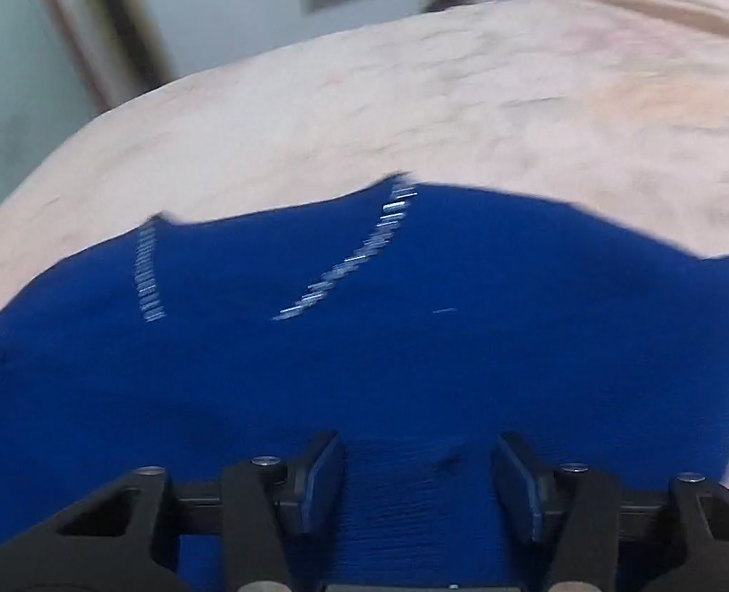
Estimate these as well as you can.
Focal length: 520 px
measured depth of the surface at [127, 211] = 40 centimetres
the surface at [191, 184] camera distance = 39 centimetres
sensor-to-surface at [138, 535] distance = 7 centimetres
